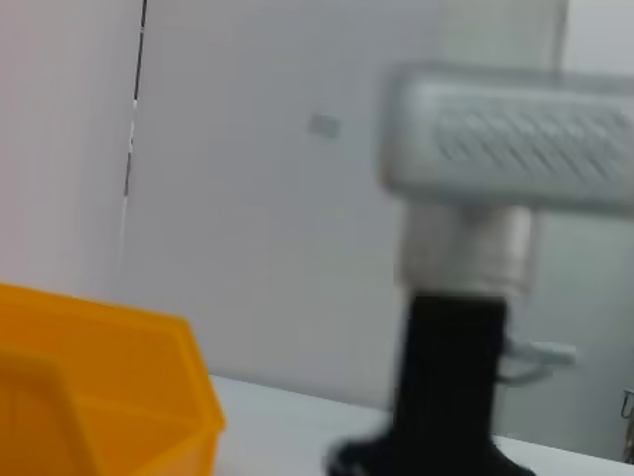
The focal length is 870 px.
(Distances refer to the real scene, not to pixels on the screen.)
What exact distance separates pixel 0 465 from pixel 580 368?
2298 millimetres

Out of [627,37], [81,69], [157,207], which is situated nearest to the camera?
[81,69]

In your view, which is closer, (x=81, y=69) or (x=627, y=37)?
(x=81, y=69)

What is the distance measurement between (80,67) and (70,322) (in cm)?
32.4

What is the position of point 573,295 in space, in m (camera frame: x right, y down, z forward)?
(0.732, 0.166, 2.510)

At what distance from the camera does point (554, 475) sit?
0.70m

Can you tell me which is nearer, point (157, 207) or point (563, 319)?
point (157, 207)

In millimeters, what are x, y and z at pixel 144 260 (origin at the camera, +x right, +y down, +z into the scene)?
(-178, 23, 890)

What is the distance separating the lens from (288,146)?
847mm

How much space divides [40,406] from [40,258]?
0.39 metres

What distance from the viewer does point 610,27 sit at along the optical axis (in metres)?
2.46

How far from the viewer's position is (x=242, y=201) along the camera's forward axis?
2.824 ft

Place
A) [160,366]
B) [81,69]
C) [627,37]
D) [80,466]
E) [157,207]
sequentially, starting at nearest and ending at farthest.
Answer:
[80,466] < [160,366] < [81,69] < [157,207] < [627,37]

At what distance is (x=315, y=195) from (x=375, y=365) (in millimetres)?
175

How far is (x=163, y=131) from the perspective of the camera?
34.56 inches

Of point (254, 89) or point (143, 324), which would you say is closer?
point (143, 324)

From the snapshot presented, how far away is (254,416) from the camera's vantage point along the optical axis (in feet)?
2.45

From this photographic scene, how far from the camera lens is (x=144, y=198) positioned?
0.89 m

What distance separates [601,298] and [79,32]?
2.03m

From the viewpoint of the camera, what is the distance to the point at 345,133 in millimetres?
834

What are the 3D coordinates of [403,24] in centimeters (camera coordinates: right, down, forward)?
(8.0, -19.7, 81.7)

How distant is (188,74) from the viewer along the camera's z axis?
2.846ft

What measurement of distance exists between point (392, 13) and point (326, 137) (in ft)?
0.42
